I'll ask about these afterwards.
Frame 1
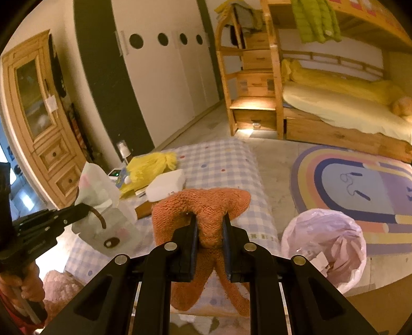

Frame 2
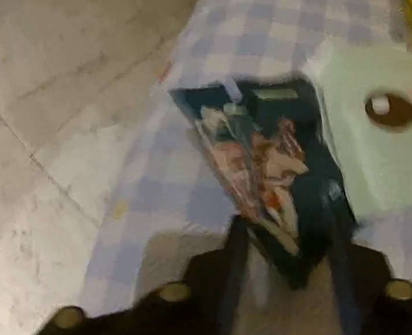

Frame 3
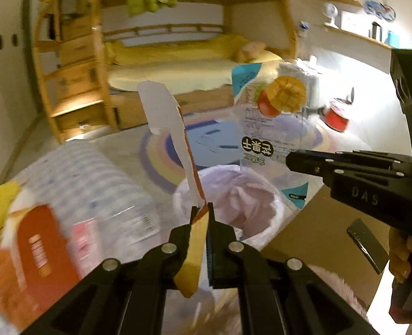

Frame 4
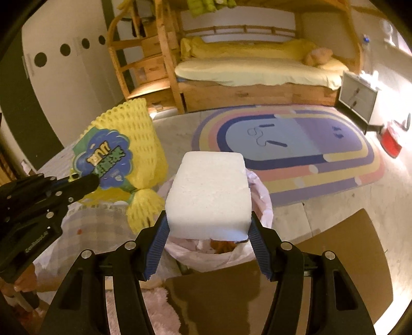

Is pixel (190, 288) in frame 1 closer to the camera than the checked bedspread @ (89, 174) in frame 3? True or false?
True

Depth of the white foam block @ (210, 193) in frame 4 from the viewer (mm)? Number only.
122

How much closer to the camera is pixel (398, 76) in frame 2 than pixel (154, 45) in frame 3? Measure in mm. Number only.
1952

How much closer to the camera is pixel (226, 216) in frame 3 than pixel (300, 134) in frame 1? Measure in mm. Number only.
528

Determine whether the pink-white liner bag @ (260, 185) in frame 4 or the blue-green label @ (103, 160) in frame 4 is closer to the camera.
blue-green label

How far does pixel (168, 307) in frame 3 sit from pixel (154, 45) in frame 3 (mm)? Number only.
2764

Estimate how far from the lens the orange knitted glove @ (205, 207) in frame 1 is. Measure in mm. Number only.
105

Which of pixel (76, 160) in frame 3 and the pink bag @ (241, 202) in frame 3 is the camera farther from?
pink bag @ (241, 202) in frame 3

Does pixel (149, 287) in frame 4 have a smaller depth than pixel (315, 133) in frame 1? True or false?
True

